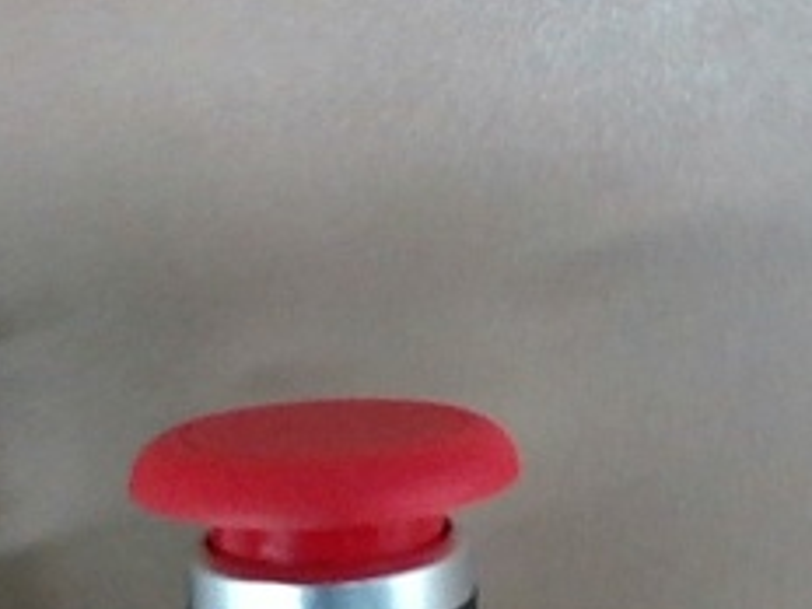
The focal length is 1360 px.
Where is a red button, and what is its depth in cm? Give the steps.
Location: (313, 491)
Opposite edges: (131, 490), (502, 490)
Apparent size = 502 - 131 = 371 px
Real size ~ 3.9 cm
Depth = focal length * real size / apparent size = 1360 * 3.9 / 371 = 14.3 cm
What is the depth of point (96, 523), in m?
0.21
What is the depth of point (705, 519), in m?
0.21
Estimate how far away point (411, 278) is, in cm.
20.5
